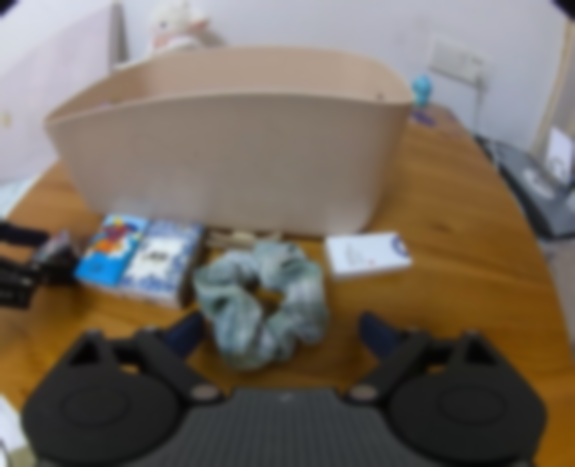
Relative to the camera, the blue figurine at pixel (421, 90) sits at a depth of 0.435 m.
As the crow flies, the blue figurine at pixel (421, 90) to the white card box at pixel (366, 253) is 0.479 m.
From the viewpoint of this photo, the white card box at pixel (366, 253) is 0.182 m away.
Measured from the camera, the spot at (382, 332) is 0.109 m away.
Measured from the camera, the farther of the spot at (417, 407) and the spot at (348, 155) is the spot at (348, 155).
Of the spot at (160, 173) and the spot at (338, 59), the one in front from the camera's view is the spot at (160, 173).
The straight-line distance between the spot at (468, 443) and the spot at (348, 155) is 0.135 m.
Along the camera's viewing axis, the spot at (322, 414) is 0.050 m out.
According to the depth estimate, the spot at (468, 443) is 0.033 m from the camera.
